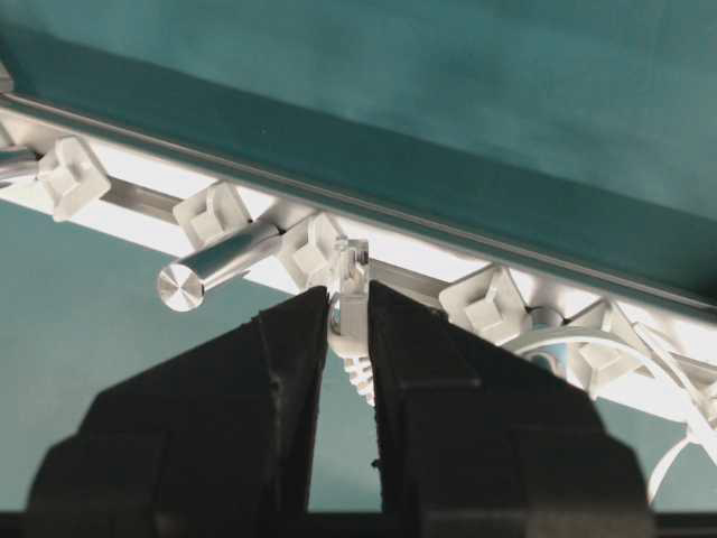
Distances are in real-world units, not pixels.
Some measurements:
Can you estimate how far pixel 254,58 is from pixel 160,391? 6.6 inches
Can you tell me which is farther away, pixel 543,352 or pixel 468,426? pixel 543,352
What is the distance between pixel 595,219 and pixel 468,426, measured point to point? 6.0 inches
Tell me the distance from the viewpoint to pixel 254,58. 9.2 inches
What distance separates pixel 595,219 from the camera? 8.6 inches
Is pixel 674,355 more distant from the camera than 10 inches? nope
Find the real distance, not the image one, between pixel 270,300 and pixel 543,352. 4.6 inches
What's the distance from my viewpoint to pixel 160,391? 3.5 inches
